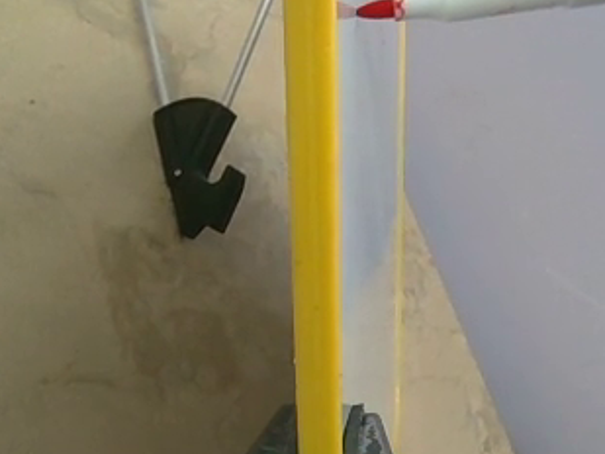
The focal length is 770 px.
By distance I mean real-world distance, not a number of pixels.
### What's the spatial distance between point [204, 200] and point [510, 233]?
~38 cm.

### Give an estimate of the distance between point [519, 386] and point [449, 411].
~15 cm.

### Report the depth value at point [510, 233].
~67 cm.

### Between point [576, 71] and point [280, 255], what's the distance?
~35 cm.

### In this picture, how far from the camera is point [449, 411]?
~55 cm.

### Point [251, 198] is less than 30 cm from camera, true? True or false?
False.

